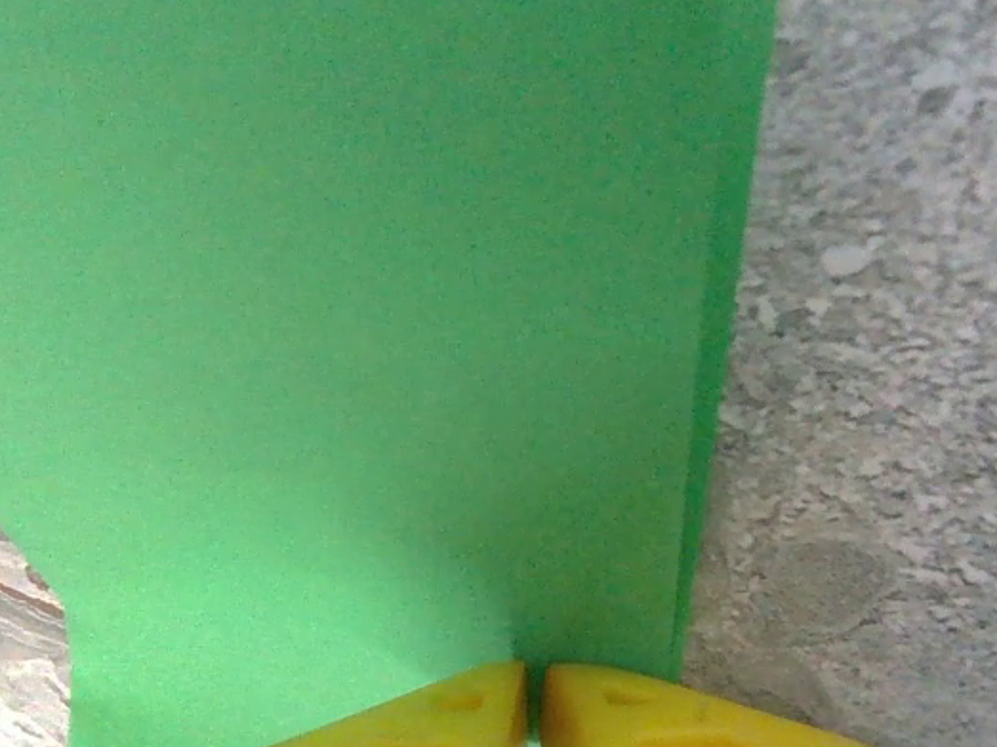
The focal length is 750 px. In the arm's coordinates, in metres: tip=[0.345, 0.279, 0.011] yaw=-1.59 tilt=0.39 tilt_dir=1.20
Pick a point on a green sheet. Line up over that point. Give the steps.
Green sheet: pixel (340, 252)
Where the gripper would land: (556, 692)
Error right in the picture ≈ -0.022 m
Error up in the picture ≈ 0.054 m
Picture right, in the arm's axes = (cos(yaw), sin(yaw)) = (cos(-1.59), sin(-1.59)) = (-0.019, -1.000)
Picture up, in the arm's axes = (-sin(yaw), cos(yaw)) = (1.000, -0.019)
Move = error right × picture right + error up × picture up = -0.022 × (-0.019, -1.000) + 0.054 × (1.000, -0.019) = (0.054, 0.021) m
New position = tip + move = (0.345, 0.279) + (0.054, 0.021) = (0.399, 0.300) m
Length of the move = √(0.054² + 0.021²) = 0.058 m
Lined up already (within 0.02 m)? 0.058 ≥ 0.02, so no
